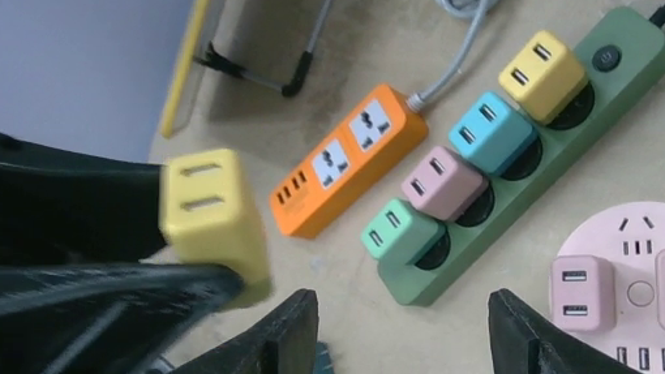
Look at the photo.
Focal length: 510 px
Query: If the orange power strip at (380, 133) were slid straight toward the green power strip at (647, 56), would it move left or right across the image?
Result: right
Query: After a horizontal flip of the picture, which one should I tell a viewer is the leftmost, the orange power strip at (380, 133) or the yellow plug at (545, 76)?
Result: the yellow plug
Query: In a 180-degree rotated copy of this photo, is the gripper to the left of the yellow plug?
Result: no
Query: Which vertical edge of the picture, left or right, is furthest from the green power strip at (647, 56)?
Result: left
